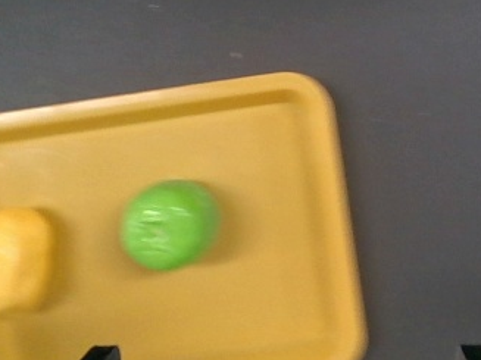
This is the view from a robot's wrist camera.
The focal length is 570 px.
1. If the left arm grips the tray at (312,250) across its width and the right arm grips the potato the same way, which arm's gripper is open narrower, left arm or right arm?
1. right arm
2. left arm
1. right arm
2. To approach the potato from the side away from the apple, do I come in from the right or left, in the camera view?
1. left
2. right
1. left
3. Centered and lined up on top of the tray at (312,250), would the potato extend past both ends of it?
1. no
2. yes
1. no
4. Suppose the apple and the potato switched positions. On which side of the apple would the potato then be, left or right?
1. right
2. left
1. right
